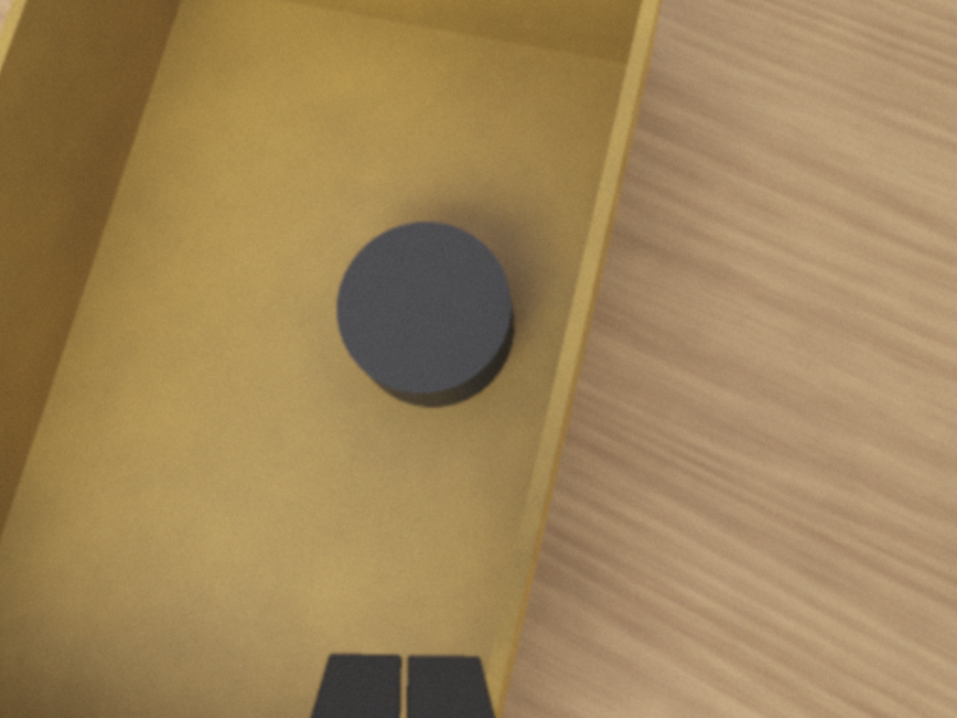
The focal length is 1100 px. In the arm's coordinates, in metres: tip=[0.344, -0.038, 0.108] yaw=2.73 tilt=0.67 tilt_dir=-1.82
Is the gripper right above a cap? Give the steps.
Cap: pixel (427, 314)
Going straight down, the gripper lands at: (464, 638)
Gap right in the image ≈ -0.007 m
Gap up in the image ≈ 0.066 m
Image right, in the arm's axes = (cos(yaw), sin(yaw)) = (cos(2.73), sin(2.73)) = (-0.916, 0.400)
Image up, in the arm's axes = (-sin(yaw), cos(yaw)) = (-0.400, -0.916)
Move = gap right × image right + gap up × image up = -0.007 × (-0.916, 0.400) + 0.066 × (-0.400, -0.916) = (-0.020, -0.063) m
New position = tip + move = (0.344, -0.038) + (-0.020, -0.063) = (0.324, -0.101) m
Distance to move = √((-0.020)² + (-0.063)²) = 0.066 m
Lined up (within 0.02 m)? 0.066 ≥ 0.02, so no
